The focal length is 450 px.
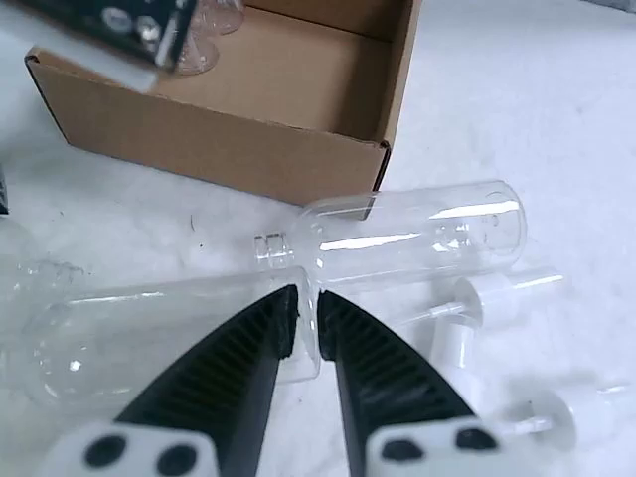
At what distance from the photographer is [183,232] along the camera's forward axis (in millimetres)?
202

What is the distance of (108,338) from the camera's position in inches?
6.68

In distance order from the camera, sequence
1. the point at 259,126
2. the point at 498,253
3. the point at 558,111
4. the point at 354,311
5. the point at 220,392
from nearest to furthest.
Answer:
the point at 220,392, the point at 354,311, the point at 259,126, the point at 498,253, the point at 558,111

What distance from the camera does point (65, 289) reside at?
0.589 feet

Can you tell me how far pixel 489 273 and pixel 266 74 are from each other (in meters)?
0.169

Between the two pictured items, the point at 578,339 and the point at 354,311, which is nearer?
the point at 354,311

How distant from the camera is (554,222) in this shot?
23.6 cm

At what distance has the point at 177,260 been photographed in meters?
0.194

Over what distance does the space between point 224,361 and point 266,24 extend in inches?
9.85

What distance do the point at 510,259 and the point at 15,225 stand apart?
22.4cm

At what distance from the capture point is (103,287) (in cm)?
18.3

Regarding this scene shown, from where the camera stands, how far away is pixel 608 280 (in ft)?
0.725

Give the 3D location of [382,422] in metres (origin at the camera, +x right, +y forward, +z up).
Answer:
(0.010, 0.082, -0.034)

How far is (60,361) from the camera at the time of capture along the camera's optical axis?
162 mm

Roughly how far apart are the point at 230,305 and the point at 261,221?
1.81 inches

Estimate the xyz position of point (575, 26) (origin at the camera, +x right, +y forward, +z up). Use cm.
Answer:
(19.1, 34.6, 16.4)

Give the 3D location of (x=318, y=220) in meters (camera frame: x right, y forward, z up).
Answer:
(-0.004, 0.206, 0.009)

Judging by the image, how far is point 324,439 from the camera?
164mm

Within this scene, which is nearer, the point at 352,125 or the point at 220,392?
the point at 220,392

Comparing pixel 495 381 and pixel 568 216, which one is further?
pixel 568 216

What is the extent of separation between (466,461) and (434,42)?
296 mm

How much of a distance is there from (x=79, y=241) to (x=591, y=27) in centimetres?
38.5

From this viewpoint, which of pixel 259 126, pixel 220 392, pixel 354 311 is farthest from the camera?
pixel 259 126
